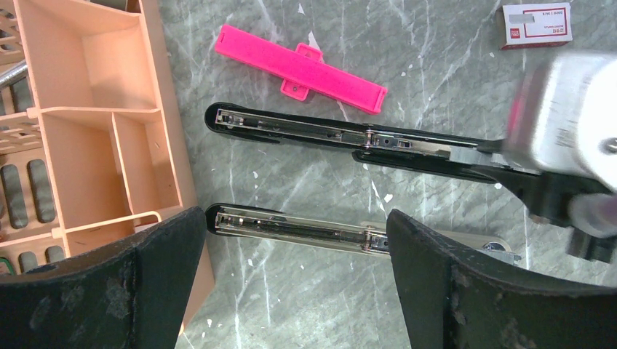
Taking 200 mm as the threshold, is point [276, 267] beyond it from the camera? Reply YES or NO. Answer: YES
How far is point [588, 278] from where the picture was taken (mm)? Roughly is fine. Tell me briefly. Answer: 312 mm from the camera.
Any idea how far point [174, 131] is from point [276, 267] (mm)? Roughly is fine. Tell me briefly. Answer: approx 153 mm
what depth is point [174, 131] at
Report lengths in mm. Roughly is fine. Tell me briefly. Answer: 270 mm.
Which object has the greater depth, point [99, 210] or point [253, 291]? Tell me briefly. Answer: Point [253, 291] is deeper.
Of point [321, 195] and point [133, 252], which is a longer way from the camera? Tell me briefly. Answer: Point [321, 195], by depth.
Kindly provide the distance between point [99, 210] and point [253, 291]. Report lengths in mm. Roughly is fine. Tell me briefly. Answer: My estimate is 148 mm.
